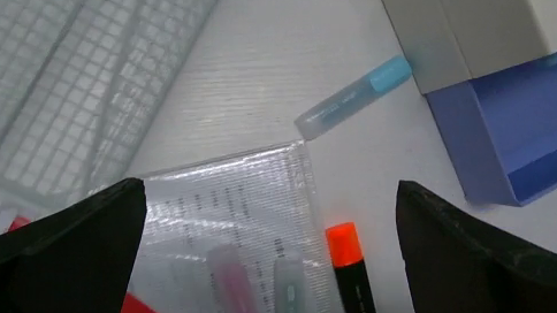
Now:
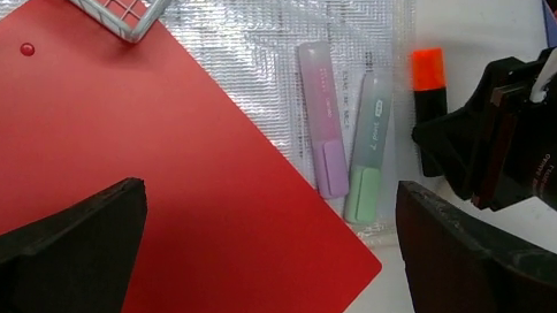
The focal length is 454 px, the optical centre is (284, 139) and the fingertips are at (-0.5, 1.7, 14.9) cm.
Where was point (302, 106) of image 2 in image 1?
[220, 305]
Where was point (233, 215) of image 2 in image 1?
out of view
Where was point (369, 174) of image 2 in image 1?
out of view
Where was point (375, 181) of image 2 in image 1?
out of view
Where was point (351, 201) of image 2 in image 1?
out of view
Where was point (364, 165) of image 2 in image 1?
out of view
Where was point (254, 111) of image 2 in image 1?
out of view
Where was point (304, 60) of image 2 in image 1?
[215, 263]
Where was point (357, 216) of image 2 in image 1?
out of view
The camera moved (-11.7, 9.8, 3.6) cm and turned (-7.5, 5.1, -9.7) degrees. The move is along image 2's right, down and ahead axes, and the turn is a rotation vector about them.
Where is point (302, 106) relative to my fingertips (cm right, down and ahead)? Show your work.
Same point in image 1: (220, 305)
Lens distortion: small
Corrected for the turn = (220, 305) rotated by (7.5, -5.1, 9.7) degrees = (160, 227)
Parallax in x = 160 - 302 = -142 px
Pixels from centre = 160 - 284 = -124 px
Depth = (focal length × move right - pixels from centre × move ahead) / parallax = (454 × (-11.7) - (-124) × 3.6) / (-142) = (-5311.8 - (-446.4)) / (-142) = -4865.4 / (-142) = 34.3 cm
Right of the camera = (x - centre x) × depth / focal length = (302 - 284) × 34.3 / 454 = 1.4 cm
Down from the camera = (y - centre y) × depth / focal length = (106 - 139) × 34.3 / 454 = -2.5 cm
Offset = (right, down, depth) - fingertips = (1.4, -2.5, 34.3) - (-0.5, 1.7, 14.9) = (1.9, -4.2, 19.4) cm
Would the fingertips close on that exact spot? no
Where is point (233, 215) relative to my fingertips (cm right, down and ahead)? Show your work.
Same point in image 1: out of view, so can't triangulate
Depth by eye ≈ 32.8 cm
Right of the camera = (x - centre x) × depth / focal length = (233 - 284) × 32.8 / 454 = -3.7 cm
Down from the camera = (y - centre y) × depth / focal length = (215 - 139) × 32.8 / 454 = 5.5 cm
Offset = (right, down, depth) - fingertips = (-3.7, 5.5, 32.8) - (-0.5, 1.7, 14.9) = (-3.2, 3.8, 17.9) cm
Would the fingertips close on that exact spot? no
